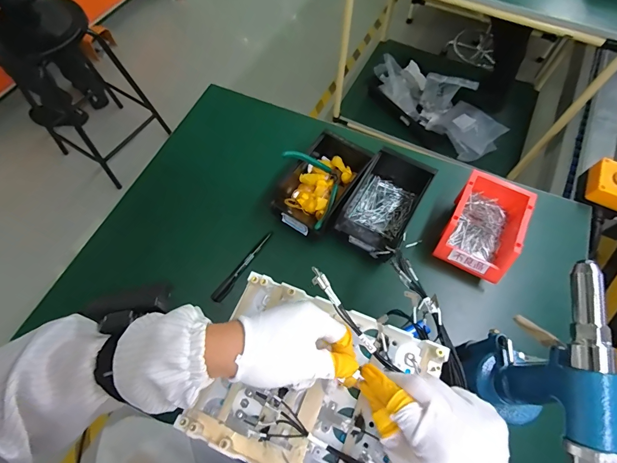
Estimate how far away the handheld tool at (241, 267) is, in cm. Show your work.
Opposite edges: (272, 233), (213, 301)
Actual size parallel to the image plane ≈ 15.0 cm
Size in pixels = √((272 − 213)² + (301 − 233)²) = 90 px
Focal length ≈ 340 px
Depth = focal length × actual size ÷ size in pixels = 340 × 15.0 ÷ 90 = 56.7 cm
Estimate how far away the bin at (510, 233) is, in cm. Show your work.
Opposite edges: (507, 181), (467, 272)
Actual size parallel to the image plane ≈ 16.7 cm
Size in pixels = √((507 − 467)² + (272 − 181)²) = 99 px
Depth = focal length × actual size ÷ size in pixels = 340 × 16.7 ÷ 99 = 57.4 cm
